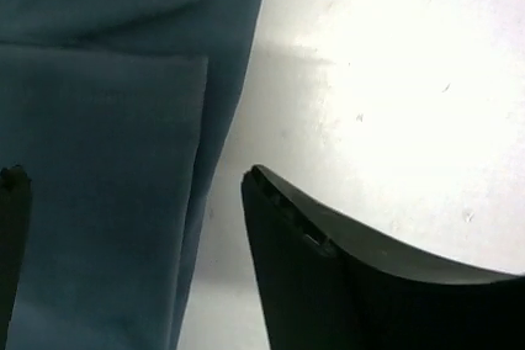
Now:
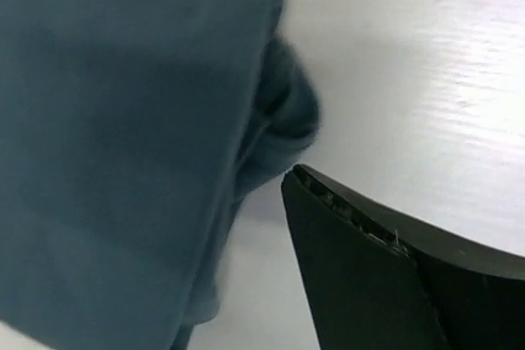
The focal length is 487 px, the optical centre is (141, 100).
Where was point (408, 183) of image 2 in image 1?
hidden
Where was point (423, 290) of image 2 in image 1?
on the gripper
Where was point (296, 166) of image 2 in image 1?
on the gripper
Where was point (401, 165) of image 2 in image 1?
hidden
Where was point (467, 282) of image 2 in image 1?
on the gripper
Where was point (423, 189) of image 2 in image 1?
hidden
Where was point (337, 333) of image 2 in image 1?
on the gripper
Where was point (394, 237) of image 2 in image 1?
on the gripper
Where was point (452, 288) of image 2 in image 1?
on the gripper
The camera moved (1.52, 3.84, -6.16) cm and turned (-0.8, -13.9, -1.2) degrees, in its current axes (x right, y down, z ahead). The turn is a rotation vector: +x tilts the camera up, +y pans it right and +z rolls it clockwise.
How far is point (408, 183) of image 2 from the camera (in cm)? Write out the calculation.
In image 1: hidden, so can't triangulate
Depth by eye ≈ 21.1 cm
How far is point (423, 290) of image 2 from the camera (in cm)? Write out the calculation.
In image 1: it moves with the camera, so can't triangulate
Depth by eye ≈ 7.6 cm
